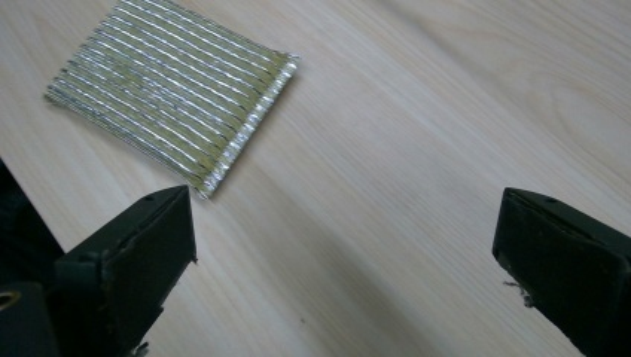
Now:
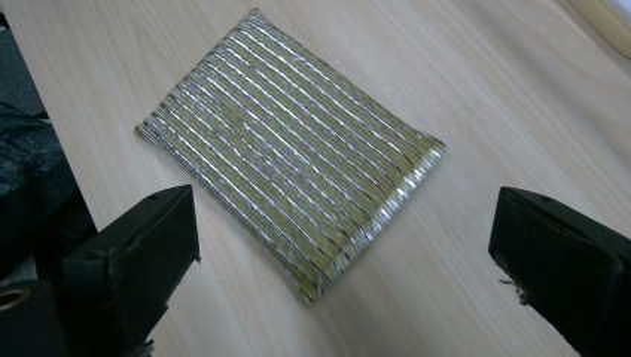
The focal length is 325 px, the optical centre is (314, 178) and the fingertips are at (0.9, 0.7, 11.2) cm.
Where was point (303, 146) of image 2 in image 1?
[182, 78]
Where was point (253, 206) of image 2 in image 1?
[145, 129]
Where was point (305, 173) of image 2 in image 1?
[185, 97]
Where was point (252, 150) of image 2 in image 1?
[140, 89]
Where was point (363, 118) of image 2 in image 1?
[228, 47]
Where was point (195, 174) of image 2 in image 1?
[96, 117]
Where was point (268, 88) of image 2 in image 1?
[149, 40]
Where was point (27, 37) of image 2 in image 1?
out of view
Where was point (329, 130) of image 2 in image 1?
[201, 62]
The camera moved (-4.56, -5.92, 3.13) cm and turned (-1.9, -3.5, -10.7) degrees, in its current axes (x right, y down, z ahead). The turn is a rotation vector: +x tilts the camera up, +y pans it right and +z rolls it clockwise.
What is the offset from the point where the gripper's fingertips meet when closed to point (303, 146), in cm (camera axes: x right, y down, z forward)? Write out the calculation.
In image 1: (182, 78)
Lens distortion: small
Without the rotation = (182, 78) rotated by (1.9, 3.5, 10.7) degrees = (225, 48)
Disparity in y = 48 − 146 = -98 px
Pixels from centre = 48 − 178 = -130 px
Depth = (focal length × move down − pixels from centre × move ahead) / disparity = (325 × (-5.92) − (-130) × 3.13) / (-98) = (-1924 − (-406.9)) / (-98) = -1517.1 / (-98) = 15.5 cm
Right of the camera = (x − centre x) × depth / focal length = (303 − 314) × 15.5 / 325 = -0.5 cm
Down from the camera = (y − centre y) × depth / focal length = (146 − 178) × 15.5 / 325 = -1.5 cm
Offset = (right, down, depth) − fingertips = (-0.5, -1.5, 15.5) − (0.9, 0.7, 11.2) = (-1.4, -2.2, 4.3) cm
Between the fingers? no
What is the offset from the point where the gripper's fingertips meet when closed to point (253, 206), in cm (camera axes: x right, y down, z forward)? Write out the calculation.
In image 1: (145, 129)
Lens distortion: small
Without the rotation = (145, 129) rotated by (1.9, 3.5, 10.7) degrees = (181, 91)
Disparity in y = 91 − 206 = -115 px
Pixels from centre = 91 − 178 = -87 px
Depth = (focal length × move down − pixels from centre × move ahead) / disparity = (325 × (-5.92) − (-87) × 3.13) / (-115) = (-1924 − (-272.31)) / (-115) = -1651.69 / (-115) = 14.4 cm
Right of the camera = (x − centre x) × depth / focal length = (253 − 314) × 14.4 / 325 = -2.7 cm
Down from the camera = (y − centre y) × depth / focal length = (206 − 178) × 14.4 / 325 = 1.2 cm
Offset = (right, down, depth) − fingertips = (-2.7, 1.2, 14.4) − (0.9, 0.7, 11.2) = (-3.6, 0.5, 3.2) cm
Between the fingers? no
